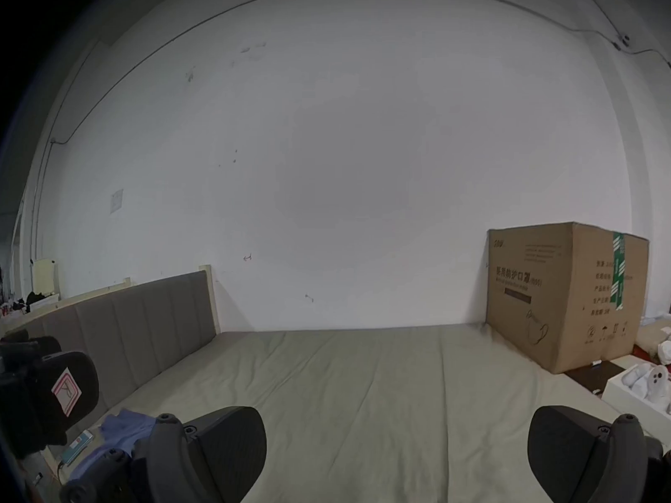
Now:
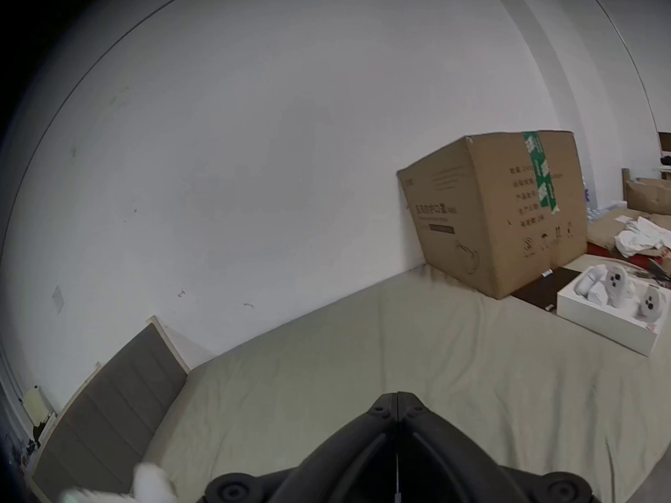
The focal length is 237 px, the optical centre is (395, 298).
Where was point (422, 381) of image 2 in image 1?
[483, 425]
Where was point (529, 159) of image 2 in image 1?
[612, 257]
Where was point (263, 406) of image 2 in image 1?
[306, 398]
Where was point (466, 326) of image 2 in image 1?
[524, 387]
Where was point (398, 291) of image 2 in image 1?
[459, 339]
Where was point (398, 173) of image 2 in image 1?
[490, 232]
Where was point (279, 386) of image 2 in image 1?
[328, 385]
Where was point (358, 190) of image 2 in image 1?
[451, 234]
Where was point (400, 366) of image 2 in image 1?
[461, 406]
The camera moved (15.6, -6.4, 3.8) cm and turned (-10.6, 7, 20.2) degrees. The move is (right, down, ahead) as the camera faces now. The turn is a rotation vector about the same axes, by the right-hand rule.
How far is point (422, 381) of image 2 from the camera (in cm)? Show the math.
In image 1: (483, 425)
Lens distortion: too large to triangulate
Depth by eye ≈ 50.8 cm
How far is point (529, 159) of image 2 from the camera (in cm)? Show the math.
In image 1: (612, 257)
Lens distortion: too large to triangulate
Depth by eye ≈ 57.0 cm
